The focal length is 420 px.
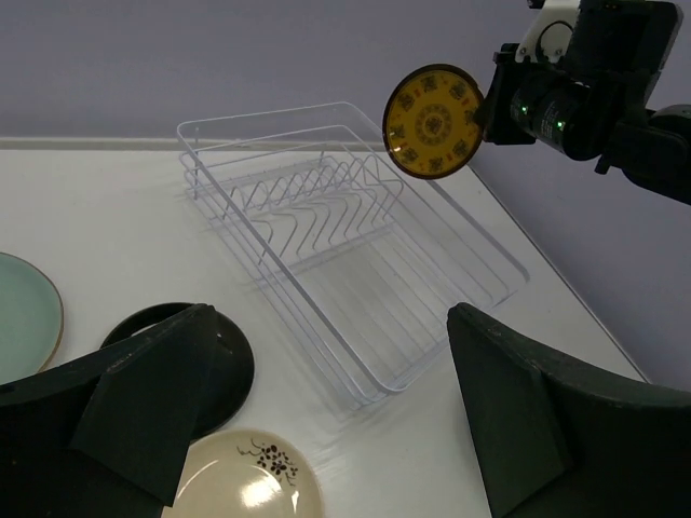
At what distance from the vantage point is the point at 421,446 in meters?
0.48

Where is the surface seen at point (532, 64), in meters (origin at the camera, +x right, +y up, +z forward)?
(0.178, 0.194, 0.404)

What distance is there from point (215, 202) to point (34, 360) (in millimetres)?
296

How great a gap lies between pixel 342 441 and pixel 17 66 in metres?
0.57

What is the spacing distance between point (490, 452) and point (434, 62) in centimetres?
78.5

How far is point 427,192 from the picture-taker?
811 mm

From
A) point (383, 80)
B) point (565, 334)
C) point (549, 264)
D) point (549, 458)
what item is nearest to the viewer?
point (549, 458)

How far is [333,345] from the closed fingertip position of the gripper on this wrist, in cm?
37.7

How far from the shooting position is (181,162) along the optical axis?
59.6 cm

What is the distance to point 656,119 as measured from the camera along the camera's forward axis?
31.7 cm

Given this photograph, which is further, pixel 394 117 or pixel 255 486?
pixel 394 117

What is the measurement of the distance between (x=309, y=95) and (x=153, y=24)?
257 millimetres

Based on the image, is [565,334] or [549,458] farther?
[565,334]

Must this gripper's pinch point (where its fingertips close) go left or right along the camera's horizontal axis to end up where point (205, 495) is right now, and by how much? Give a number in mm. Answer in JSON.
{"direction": "left", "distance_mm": 121}

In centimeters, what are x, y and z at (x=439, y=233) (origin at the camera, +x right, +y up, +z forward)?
(16.1, 5.5, 74.3)

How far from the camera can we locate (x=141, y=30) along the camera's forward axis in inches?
20.48

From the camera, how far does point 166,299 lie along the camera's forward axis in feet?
1.56

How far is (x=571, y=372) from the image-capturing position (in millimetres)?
83

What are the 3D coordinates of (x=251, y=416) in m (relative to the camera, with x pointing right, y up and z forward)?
(-0.100, -0.154, 0.430)

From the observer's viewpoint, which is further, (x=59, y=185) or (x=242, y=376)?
(x=59, y=185)

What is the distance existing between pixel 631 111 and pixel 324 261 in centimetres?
39.2

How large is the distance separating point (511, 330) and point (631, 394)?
0.150 feet

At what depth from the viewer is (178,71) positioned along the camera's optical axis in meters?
0.58

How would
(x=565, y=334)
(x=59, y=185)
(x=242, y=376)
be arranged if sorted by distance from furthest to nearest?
(x=565, y=334)
(x=59, y=185)
(x=242, y=376)

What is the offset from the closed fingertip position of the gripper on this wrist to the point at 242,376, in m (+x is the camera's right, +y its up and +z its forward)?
(-0.105, -0.100, 0.293)

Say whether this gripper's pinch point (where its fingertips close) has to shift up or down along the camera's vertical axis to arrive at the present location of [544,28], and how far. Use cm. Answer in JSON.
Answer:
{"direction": "up", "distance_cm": 23.5}

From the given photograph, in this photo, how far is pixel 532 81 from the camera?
0.39 meters
